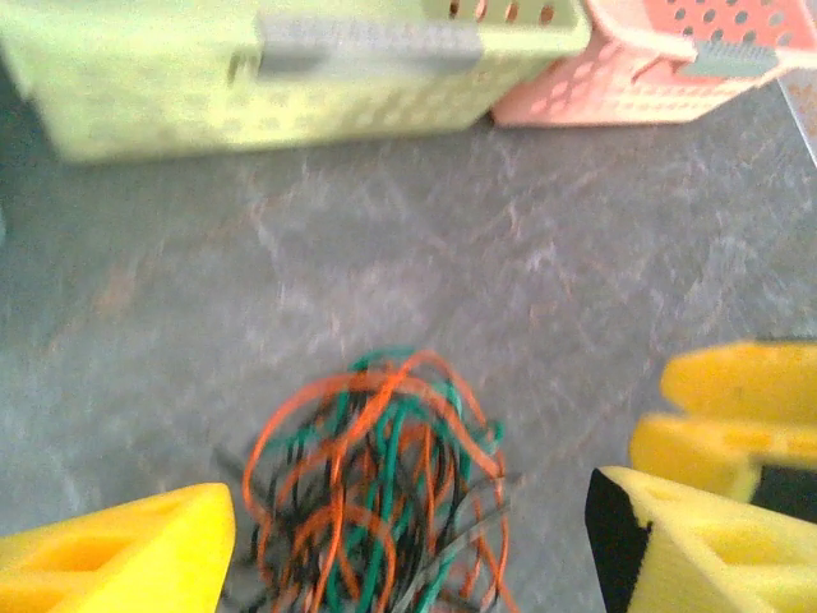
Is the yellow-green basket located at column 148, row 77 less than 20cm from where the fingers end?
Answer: yep
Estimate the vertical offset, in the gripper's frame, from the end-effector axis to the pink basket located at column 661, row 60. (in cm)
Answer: up by 7.5cm
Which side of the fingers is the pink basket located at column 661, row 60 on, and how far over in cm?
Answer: right by 12.2cm
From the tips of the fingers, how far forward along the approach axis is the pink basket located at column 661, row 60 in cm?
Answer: 20.2cm
